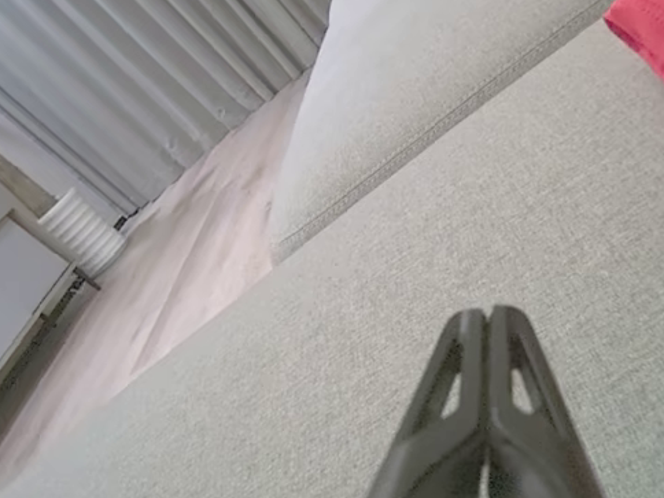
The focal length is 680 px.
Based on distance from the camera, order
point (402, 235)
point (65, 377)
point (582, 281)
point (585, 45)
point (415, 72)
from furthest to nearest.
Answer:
point (65, 377), point (415, 72), point (585, 45), point (402, 235), point (582, 281)

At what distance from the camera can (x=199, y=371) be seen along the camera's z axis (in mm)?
425

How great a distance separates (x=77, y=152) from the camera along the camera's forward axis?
4195mm

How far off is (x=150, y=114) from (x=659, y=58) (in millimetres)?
3995

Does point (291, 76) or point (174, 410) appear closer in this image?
point (174, 410)

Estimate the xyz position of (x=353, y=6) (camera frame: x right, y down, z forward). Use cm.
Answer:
(4.2, -44.7, 127.9)

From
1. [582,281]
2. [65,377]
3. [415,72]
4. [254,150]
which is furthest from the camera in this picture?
[254,150]

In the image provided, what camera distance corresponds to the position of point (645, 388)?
6.96 inches

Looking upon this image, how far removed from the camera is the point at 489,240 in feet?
0.931

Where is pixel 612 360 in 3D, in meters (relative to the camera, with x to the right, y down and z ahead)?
(0.084, 0.034, 0.191)

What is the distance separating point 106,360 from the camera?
7.623 ft

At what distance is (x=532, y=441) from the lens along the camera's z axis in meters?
0.073

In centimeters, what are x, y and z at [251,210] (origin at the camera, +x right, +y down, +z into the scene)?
(-25.8, -12.8, 238.0)

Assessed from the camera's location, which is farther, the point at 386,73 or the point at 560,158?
the point at 386,73

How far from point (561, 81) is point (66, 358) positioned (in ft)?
8.686

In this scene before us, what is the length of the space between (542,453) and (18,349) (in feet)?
9.703

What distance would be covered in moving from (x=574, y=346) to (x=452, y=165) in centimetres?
19.4

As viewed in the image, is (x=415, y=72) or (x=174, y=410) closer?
(x=174, y=410)

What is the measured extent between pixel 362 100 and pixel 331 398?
0.498 m

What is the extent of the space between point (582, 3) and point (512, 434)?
1.878ft

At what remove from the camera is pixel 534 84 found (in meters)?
0.399

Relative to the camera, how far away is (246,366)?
1.226 ft

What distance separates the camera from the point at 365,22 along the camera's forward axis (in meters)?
1.007
